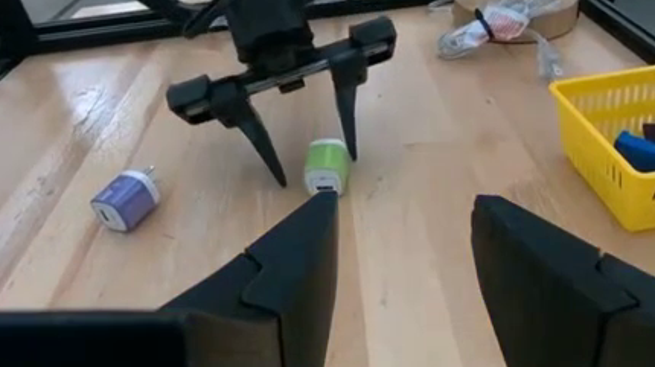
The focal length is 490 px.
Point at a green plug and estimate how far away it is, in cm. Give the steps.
Location: (325, 168)
Edge pixels: (305, 166), (349, 166)
Apparent span = 349 - 305 = 44 px
Real span ≈ 3.3 cm
Depth = focal length · real span / apparent span = 490 · 3.3 / 44 = 36.8 cm
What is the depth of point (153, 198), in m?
0.370
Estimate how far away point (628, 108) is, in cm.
37.3
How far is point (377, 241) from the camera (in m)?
0.329
